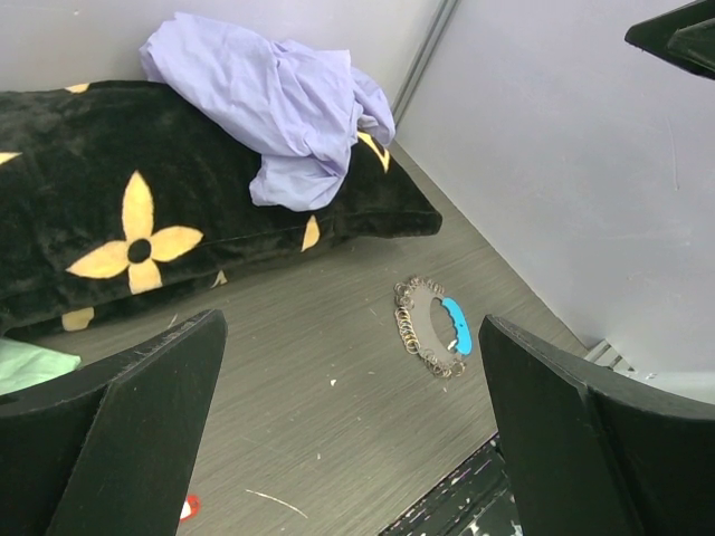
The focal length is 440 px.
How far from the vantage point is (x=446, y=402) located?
0.682 m

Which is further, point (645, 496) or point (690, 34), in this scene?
point (690, 34)

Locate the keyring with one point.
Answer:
(431,327)

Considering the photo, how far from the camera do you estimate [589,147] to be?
81.8 centimetres

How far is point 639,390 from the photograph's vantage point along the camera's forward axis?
82 millimetres

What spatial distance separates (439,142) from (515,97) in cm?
21.8

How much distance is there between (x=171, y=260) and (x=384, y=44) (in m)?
0.700

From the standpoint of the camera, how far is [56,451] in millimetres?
65

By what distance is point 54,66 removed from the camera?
2.002 ft

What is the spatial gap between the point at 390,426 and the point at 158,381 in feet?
1.873

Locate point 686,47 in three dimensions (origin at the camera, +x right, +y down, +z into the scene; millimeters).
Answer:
(243, -165, 321)

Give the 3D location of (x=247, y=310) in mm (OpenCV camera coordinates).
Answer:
(-166, 62, 661)

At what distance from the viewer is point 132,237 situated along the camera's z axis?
49.1 centimetres

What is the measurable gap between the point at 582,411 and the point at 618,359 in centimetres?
95.2

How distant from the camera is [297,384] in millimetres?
616

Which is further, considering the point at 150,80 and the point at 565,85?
the point at 565,85

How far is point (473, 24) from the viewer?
92.2cm

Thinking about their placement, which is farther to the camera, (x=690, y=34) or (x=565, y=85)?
(x=565, y=85)
